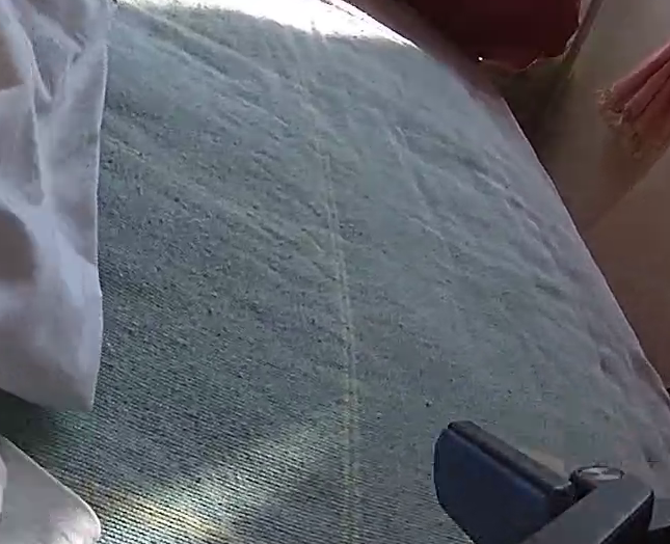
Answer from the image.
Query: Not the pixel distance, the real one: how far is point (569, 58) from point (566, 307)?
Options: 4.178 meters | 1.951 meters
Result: 1.951 meters
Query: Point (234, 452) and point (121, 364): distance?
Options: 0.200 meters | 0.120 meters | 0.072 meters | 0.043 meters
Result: 0.043 meters
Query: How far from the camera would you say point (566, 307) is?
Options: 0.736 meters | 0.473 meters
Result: 0.473 meters
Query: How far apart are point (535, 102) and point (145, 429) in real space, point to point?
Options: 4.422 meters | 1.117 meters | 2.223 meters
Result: 2.223 meters
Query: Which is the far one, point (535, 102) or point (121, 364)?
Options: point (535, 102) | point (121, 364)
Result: point (535, 102)
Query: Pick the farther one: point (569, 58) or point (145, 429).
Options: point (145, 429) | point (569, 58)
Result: point (569, 58)
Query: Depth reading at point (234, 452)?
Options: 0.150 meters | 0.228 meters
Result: 0.228 meters
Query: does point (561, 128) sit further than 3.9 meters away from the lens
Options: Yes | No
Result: No
